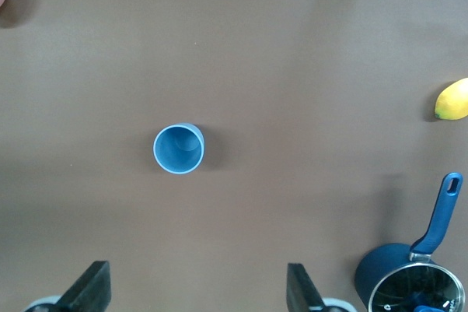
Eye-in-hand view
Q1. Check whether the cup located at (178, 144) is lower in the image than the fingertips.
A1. no

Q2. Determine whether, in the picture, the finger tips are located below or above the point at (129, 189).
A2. below

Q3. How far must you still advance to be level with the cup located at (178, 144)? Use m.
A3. 0.42

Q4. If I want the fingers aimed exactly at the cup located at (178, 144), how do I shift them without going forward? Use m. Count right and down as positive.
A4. [-0.07, -0.04]

